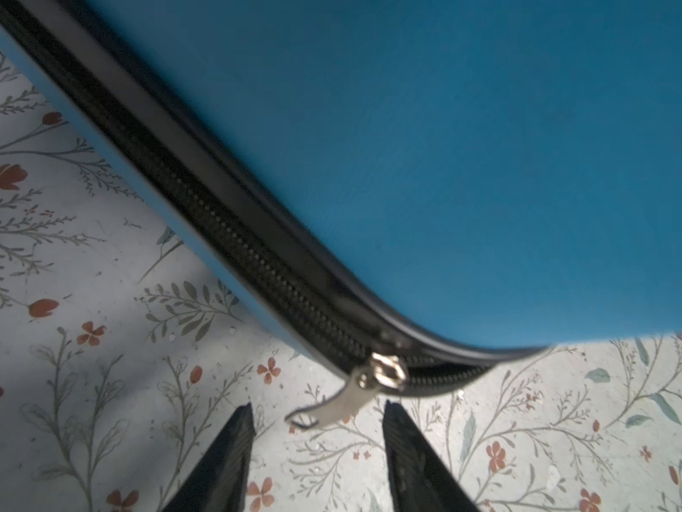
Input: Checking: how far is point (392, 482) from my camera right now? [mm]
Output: It's roughly 88 millimetres from the lens.
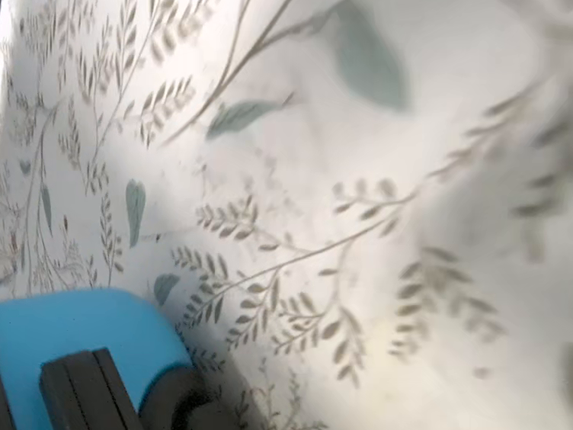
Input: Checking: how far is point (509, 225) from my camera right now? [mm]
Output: It's roughly 129 millimetres from the lens.
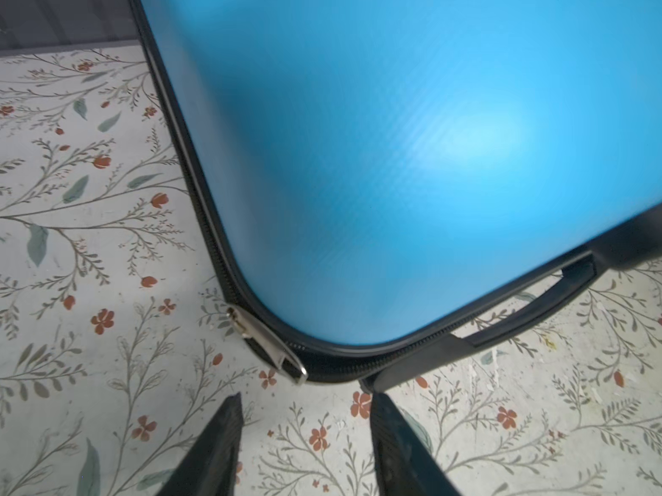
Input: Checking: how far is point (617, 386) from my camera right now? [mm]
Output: It's roughly 240 millimetres from the lens.
